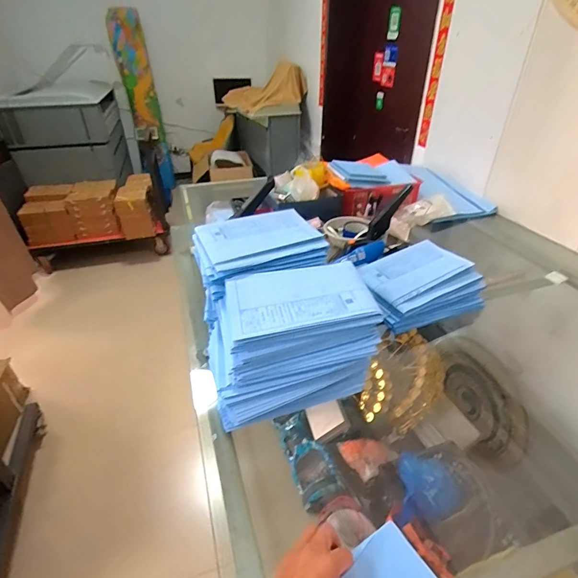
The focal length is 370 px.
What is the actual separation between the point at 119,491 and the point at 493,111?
252.1 centimetres

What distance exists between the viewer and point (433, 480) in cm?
117.2

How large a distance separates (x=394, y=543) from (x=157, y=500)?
171.1 cm

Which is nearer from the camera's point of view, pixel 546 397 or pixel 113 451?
pixel 546 397

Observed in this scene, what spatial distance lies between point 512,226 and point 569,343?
577mm

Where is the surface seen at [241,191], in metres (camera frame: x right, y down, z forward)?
(-0.350, -0.716, 2.703)

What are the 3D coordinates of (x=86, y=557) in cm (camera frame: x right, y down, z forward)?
(-94.0, 124.1, 170.6)

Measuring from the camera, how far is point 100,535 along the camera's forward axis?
1759 mm

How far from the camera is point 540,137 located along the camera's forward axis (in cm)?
146.5

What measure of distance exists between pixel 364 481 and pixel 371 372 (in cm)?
44.8

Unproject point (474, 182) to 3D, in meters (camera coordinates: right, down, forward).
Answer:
(0.874, -0.502, 1.734)

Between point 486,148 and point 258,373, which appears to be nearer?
point 258,373

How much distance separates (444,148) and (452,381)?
1.330m

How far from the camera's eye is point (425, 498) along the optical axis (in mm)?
1126

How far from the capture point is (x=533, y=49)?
1401mm

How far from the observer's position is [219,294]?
2.844 ft

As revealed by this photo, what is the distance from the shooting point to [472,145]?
5.628 feet

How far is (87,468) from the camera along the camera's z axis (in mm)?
1897

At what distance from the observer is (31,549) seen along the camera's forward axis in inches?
66.80

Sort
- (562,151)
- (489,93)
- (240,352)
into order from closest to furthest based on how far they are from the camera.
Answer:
(240,352), (562,151), (489,93)

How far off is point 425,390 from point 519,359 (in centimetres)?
59.5

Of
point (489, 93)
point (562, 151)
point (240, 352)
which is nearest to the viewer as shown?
point (240, 352)

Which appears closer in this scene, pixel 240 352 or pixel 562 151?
pixel 240 352
